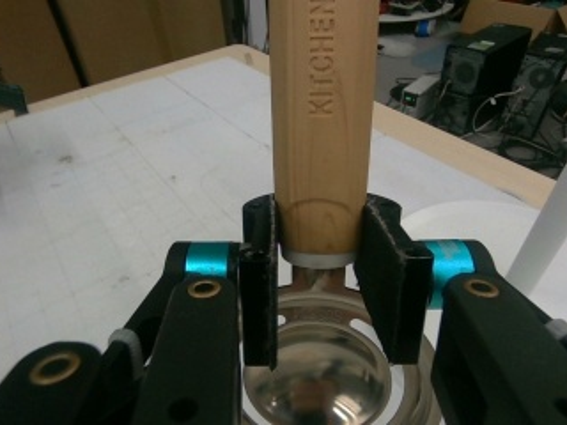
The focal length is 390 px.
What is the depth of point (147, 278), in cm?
32.6
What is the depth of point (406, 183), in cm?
39.6
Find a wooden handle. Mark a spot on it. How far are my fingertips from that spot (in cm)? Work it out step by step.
Where the fingertips would meet: at (308, 241), depth ≈ 11.2 cm
Wooden handle: at (323, 30), depth ≈ 8.7 cm
Ahead = object depth − fingertip depth = 8.7 − 11.2 = -2.5 cm
Right of the fingertips ≈ 0.1 cm
Down from the fingertips ≈ -5.0 cm
Total distance = √(ahead² + right² + down²) = √((-2.5)² + 0.1² + (-5.0)²) = 5.6 cm
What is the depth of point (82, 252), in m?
0.359
